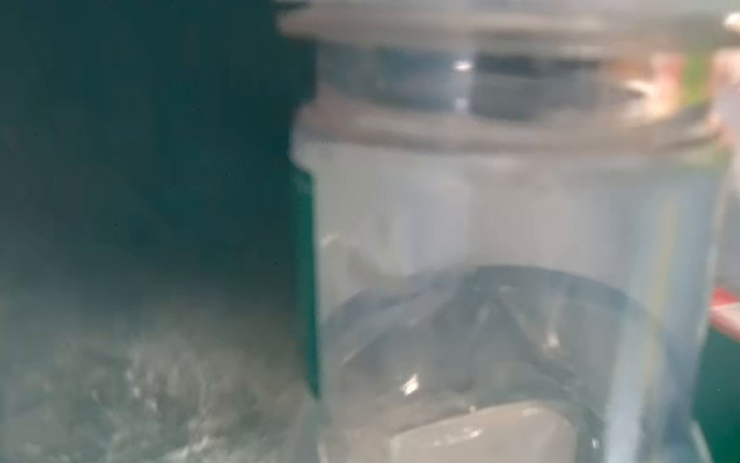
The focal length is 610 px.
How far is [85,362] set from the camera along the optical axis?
0.17 meters

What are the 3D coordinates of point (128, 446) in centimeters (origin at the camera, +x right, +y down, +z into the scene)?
(-6.0, 5.1, 17.3)

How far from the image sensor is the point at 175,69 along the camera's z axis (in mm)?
156

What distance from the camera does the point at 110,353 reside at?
0.547 ft

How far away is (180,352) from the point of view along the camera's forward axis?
17.1 cm

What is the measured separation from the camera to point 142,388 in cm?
17.0

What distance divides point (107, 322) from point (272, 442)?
0.05m

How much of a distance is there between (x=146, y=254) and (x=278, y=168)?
37mm

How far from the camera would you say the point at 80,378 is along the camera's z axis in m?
0.17

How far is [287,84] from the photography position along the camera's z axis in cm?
16.3

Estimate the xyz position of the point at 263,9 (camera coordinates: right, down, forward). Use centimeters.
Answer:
(-2.5, -5.1, 15.8)

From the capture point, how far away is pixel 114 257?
0.533 feet

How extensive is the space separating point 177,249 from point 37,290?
0.03 meters

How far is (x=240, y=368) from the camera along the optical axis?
176 mm

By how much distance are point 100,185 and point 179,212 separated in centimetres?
1.8

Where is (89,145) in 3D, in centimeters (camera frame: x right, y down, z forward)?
(-6.3, -1.9, 15.6)
